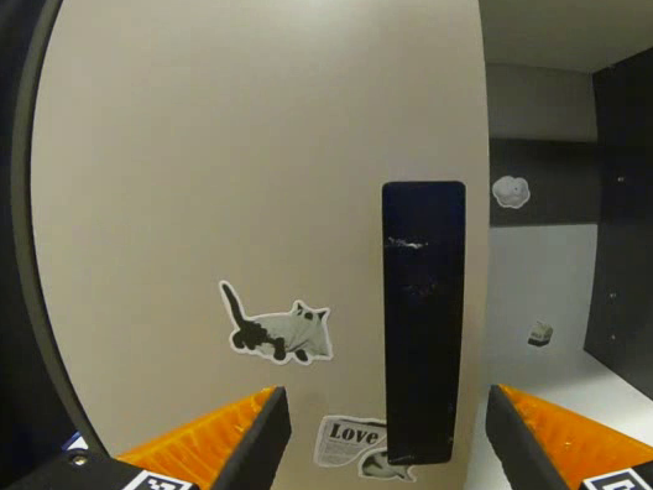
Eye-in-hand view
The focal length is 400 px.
If I drew a straight line from pixel (x=571, y=340) to pixel (x=517, y=37), how long would it be (centimetres)? A rough figure will do. Use a full sentence.
The direct distance between pixel (x=571, y=340) and pixel (x=517, y=37) works out to 44 centimetres.
How much more depth does pixel (x=571, y=340) have than pixel (x=398, y=287) (centimetres)? A rough figure will do. Use a full sentence.
The additional distance from the camera to pixel (x=571, y=340), beyond pixel (x=398, y=287), is 32 centimetres.
If I'm looking through this camera, how far away is pixel (x=517, y=37) (centimetres)? A rough figure will do. Use a full sentence.
From the look of it, pixel (x=517, y=37) is 30 centimetres from the camera.
Tell me the distance between pixel (x=183, y=256) and pixel (x=58, y=173). [centimetres] A rough figure will do. Use a full sentence.
Measured point to point, pixel (x=183, y=256) and pixel (x=58, y=173) are 9 centimetres apart.
Which is nearer in depth, pixel (x=400, y=111) or pixel (x=524, y=82)? Use a full sentence.
In the comparison between pixel (x=400, y=111) and pixel (x=524, y=82), the closer to the camera is pixel (x=400, y=111).
